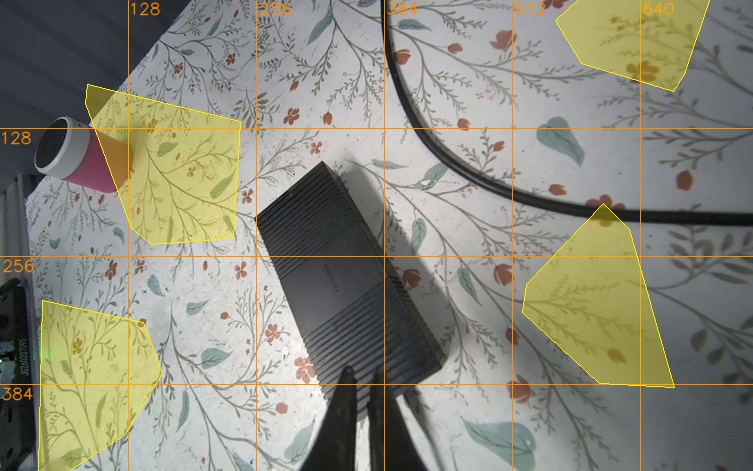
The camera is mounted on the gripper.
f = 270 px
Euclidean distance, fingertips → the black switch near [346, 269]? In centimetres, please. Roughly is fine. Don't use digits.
Seven centimetres.
